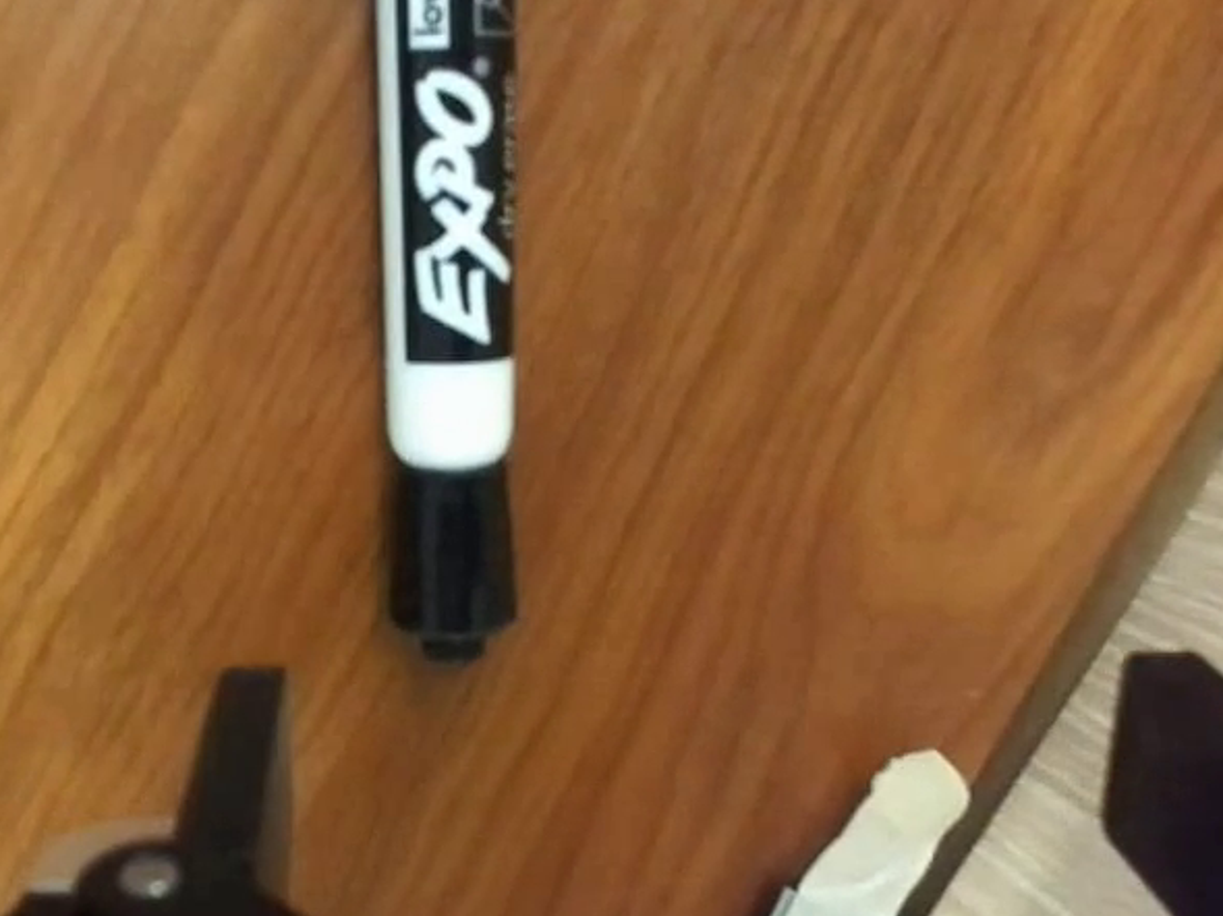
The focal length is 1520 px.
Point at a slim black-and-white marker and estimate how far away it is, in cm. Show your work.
Pixel: (448, 573)
Opposite edges: (382, 224), (513, 224)
Size in pixels = 513 - 382 = 131 px
Physical size ~ 1.6 cm
Distance from the camera = focal length * physical size / size in pixels = 1520 * 1.6 / 131 = 18.6 cm
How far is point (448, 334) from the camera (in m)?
0.189
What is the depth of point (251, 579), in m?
0.201
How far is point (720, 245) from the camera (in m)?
0.207
